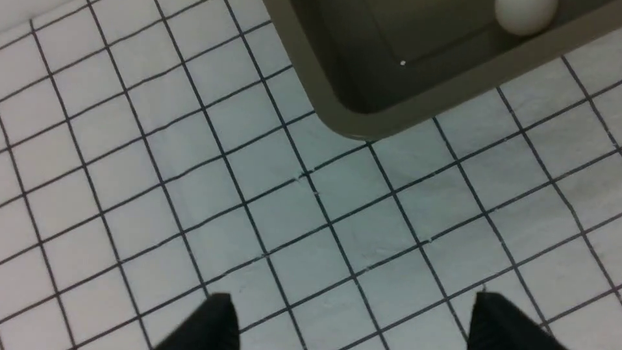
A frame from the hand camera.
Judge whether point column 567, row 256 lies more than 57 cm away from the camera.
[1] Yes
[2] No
[2]
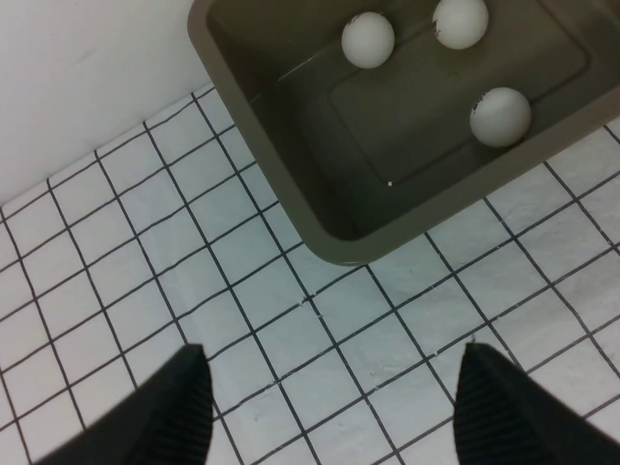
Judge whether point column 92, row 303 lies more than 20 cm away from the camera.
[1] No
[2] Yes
[2]
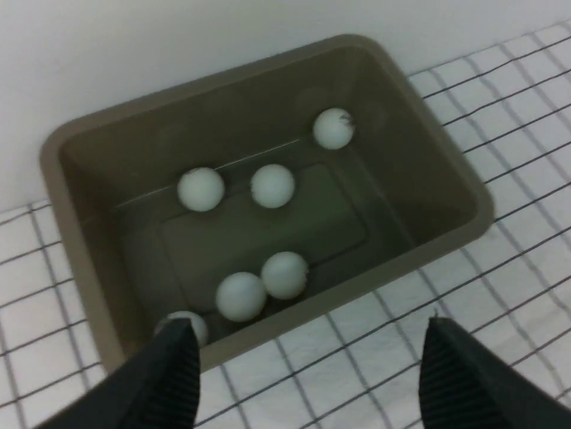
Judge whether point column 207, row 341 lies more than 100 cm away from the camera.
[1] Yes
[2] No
[2]
